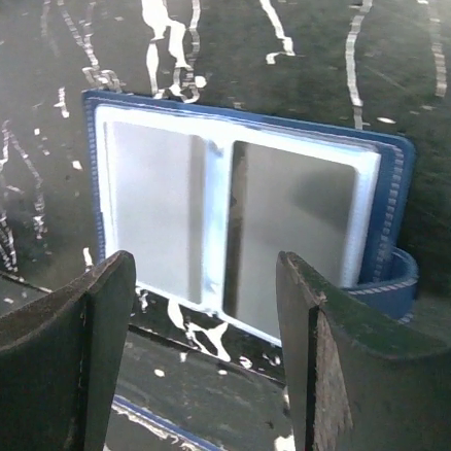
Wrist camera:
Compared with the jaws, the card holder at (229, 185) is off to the right.
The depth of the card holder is 19.0 cm.
